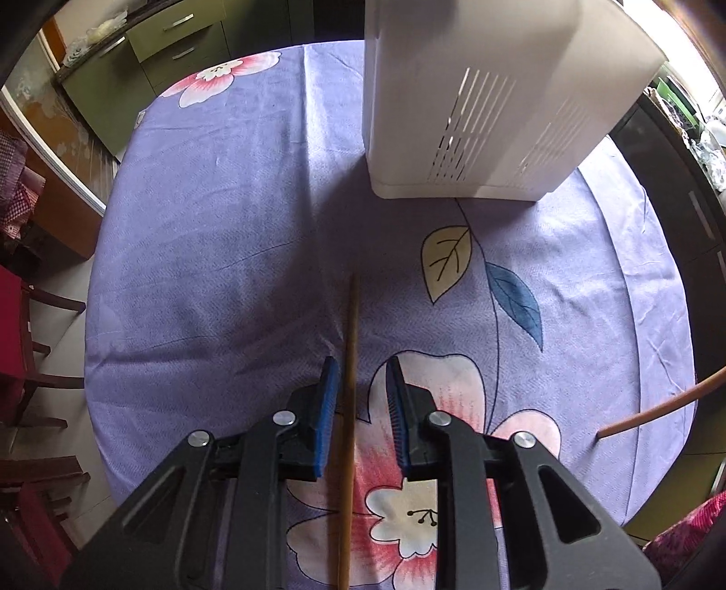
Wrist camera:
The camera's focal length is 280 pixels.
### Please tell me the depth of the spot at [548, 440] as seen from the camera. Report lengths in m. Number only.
0.125

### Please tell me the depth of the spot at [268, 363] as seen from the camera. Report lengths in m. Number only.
0.133

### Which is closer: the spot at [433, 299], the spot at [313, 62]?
spot at [433, 299]

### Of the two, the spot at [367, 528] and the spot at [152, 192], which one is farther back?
spot at [152, 192]

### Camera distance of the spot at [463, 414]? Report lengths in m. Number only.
0.129

